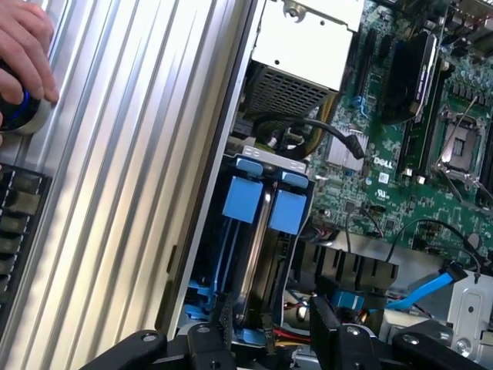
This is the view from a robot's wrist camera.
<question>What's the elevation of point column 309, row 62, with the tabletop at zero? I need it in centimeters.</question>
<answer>17.0</answer>
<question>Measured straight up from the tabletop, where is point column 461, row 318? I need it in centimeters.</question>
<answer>10.3</answer>
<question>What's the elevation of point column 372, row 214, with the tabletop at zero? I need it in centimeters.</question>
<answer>2.1</answer>
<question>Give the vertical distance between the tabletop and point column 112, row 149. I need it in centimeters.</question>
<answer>0.0</answer>
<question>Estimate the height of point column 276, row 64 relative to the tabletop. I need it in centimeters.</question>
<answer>17.0</answer>
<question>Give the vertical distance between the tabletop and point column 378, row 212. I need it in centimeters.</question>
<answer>2.1</answer>
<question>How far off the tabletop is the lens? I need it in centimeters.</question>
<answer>35.2</answer>
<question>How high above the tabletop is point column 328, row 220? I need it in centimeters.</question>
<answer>2.2</answer>
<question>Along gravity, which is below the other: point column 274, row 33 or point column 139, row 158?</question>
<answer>point column 139, row 158</answer>
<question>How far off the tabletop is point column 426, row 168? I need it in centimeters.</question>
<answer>2.2</answer>
